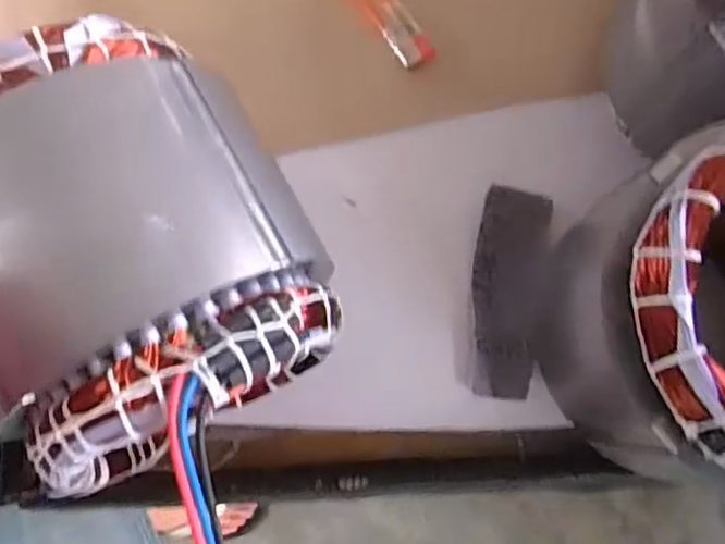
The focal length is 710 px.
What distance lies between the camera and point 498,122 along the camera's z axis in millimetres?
423

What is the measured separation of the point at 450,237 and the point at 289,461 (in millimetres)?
157

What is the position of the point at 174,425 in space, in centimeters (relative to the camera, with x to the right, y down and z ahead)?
(-6.7, 5.5, 25.1)

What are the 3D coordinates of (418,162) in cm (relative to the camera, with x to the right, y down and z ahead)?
(3.3, -6.5, 41.8)

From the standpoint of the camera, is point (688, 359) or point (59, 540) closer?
point (688, 359)

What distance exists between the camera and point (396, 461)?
392 mm

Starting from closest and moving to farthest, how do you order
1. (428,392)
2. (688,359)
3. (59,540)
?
(688,359) < (428,392) < (59,540)

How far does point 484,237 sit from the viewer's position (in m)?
0.409

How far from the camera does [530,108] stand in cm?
42.9

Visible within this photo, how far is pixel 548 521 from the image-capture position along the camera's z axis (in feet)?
4.168

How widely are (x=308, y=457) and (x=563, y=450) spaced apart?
0.141 m

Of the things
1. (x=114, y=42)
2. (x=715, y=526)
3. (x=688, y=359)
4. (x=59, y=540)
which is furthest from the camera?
(x=715, y=526)

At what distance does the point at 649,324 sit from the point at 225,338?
0.153 meters

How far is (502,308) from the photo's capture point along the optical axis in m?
0.408

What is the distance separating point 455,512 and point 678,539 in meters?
0.379

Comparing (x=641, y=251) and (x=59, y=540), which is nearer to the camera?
(x=641, y=251)

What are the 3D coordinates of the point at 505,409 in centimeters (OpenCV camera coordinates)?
(8.0, 7.7, 39.6)

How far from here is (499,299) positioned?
408mm

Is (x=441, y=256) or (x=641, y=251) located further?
(x=441, y=256)

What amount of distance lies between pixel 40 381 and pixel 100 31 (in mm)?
145

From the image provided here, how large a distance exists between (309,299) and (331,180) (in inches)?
5.86

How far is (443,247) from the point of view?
0.413 meters

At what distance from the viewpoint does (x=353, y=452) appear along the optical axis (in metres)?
0.392
